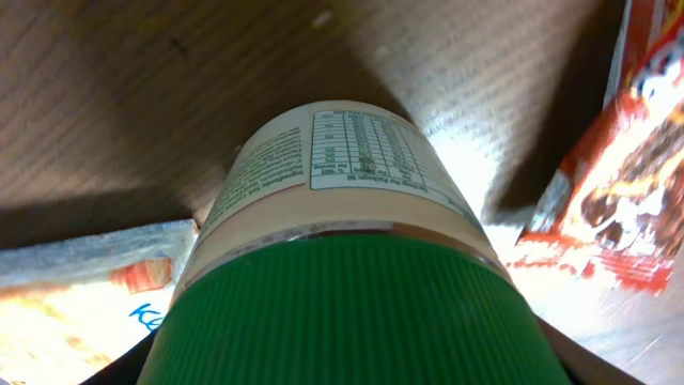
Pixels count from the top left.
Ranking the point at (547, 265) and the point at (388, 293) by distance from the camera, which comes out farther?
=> The point at (547, 265)
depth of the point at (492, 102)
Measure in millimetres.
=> 103 millimetres
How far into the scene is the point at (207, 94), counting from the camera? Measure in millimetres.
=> 97 millimetres
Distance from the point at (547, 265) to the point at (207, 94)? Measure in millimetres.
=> 123 millimetres
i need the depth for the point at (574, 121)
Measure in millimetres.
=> 108 millimetres
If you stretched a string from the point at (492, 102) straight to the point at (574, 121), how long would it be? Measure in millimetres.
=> 29 millimetres
